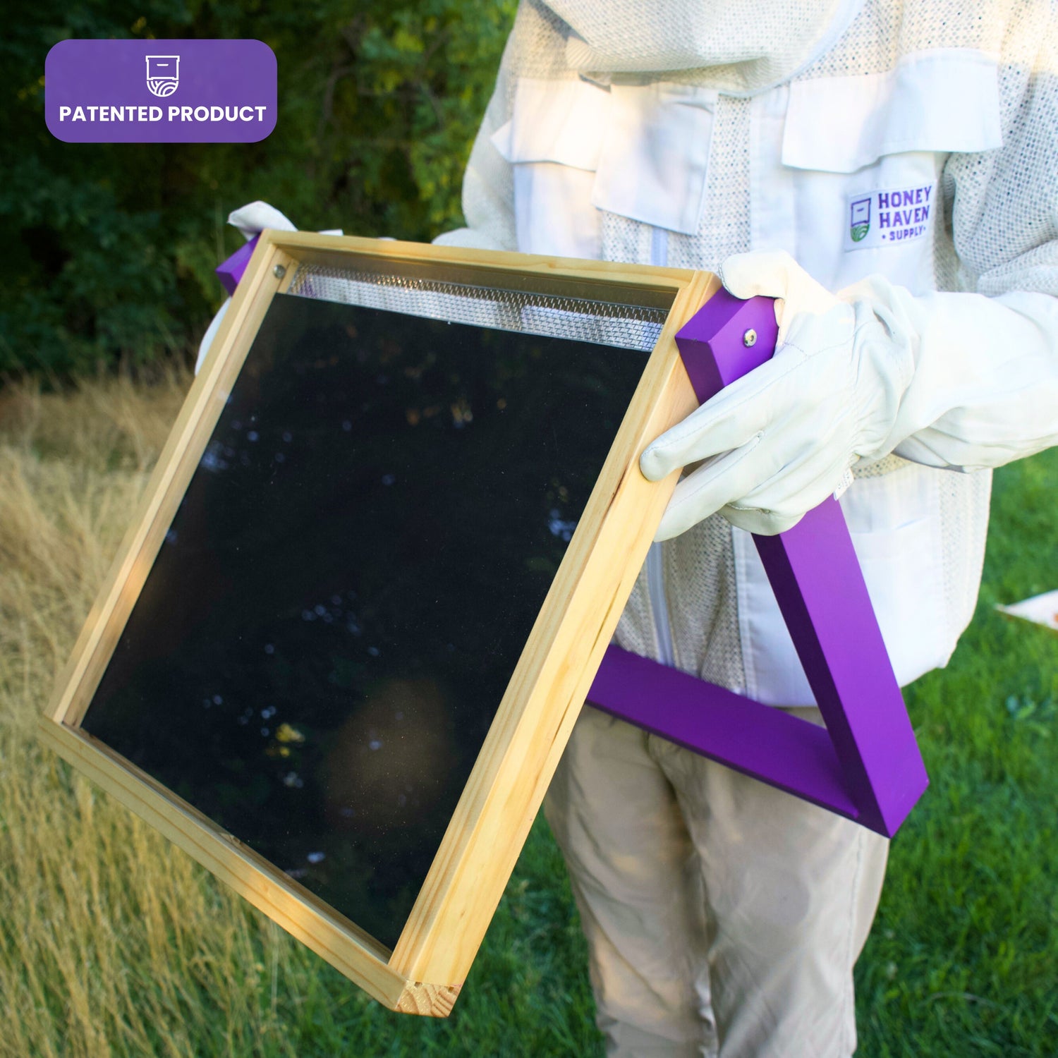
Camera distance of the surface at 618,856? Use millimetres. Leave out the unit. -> 1282
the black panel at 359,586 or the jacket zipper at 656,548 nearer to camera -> black panel
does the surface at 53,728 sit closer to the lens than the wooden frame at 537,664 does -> No
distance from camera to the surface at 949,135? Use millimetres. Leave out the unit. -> 996
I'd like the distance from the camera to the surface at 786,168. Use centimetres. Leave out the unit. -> 107.4
